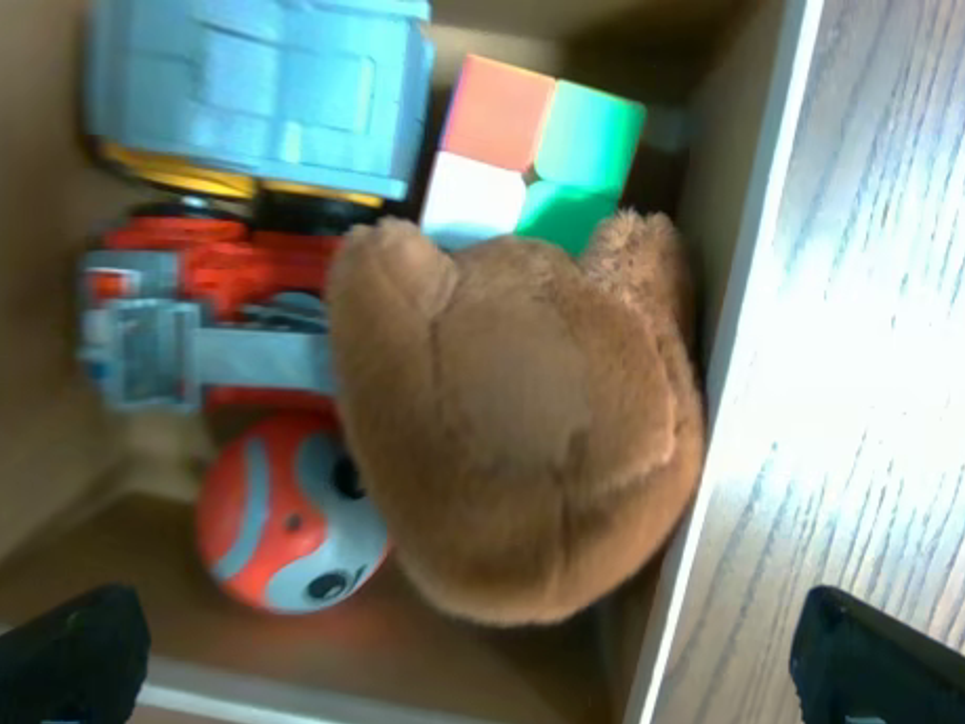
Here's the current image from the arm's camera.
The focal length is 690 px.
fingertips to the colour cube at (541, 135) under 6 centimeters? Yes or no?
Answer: No
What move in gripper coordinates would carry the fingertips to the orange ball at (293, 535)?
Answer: Left by 4.3 centimeters; down by 4.4 centimeters; forward by 7.3 centimeters
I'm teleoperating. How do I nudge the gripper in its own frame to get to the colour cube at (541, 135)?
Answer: Right by 2.2 centimeters; up by 5.1 centimeters; forward by 11.3 centimeters
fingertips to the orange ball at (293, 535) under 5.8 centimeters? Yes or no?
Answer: No
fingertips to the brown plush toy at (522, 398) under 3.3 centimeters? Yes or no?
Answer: No
